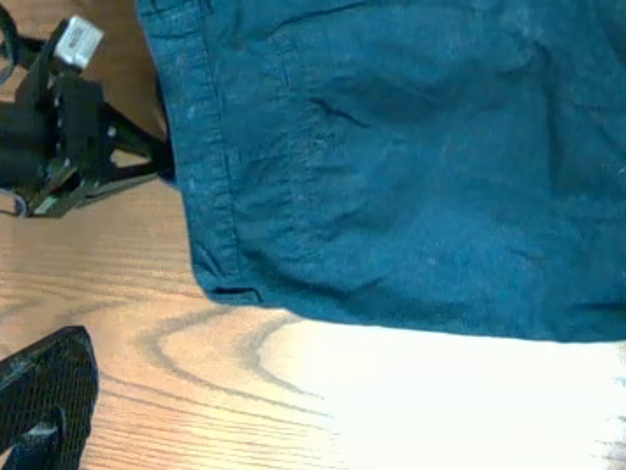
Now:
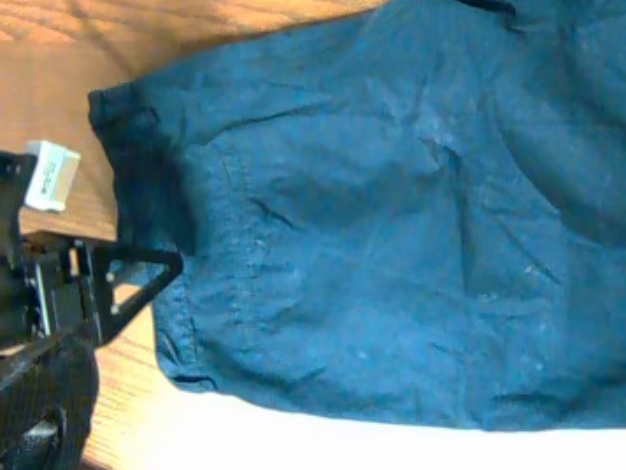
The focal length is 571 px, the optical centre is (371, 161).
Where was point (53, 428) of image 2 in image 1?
on the gripper
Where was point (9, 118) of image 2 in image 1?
out of view
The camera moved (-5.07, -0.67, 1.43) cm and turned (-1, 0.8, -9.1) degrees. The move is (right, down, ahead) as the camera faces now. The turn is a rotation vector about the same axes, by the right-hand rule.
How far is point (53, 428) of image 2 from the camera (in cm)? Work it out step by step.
Same point in image 1: it moves with the camera, so can't triangulate
Depth by eye ≈ 8.4 cm
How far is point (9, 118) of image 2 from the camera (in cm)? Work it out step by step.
Same point in image 1: out of view, so can't triangulate
Depth by eye ≈ 51.9 cm
